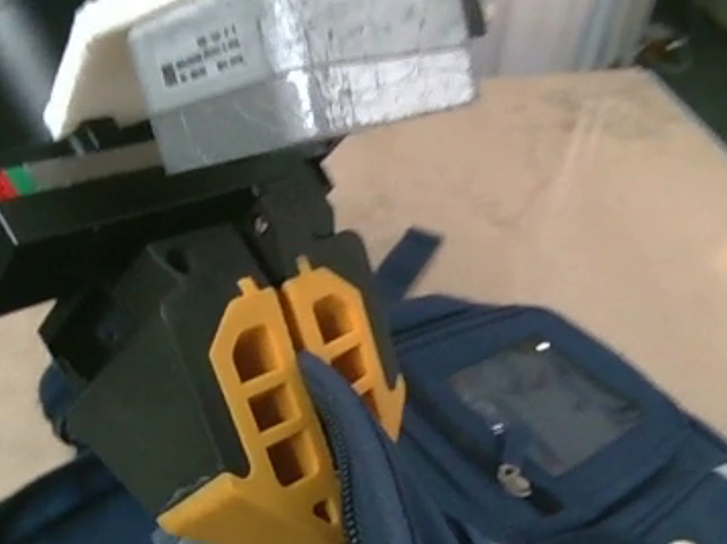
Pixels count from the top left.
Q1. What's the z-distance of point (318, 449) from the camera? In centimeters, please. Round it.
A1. 17

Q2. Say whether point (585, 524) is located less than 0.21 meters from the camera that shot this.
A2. No

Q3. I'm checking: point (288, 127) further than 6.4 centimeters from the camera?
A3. Yes

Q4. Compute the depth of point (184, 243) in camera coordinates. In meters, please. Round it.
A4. 0.16

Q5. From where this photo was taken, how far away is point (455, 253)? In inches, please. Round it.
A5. 23

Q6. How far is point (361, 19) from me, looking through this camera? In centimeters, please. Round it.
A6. 12

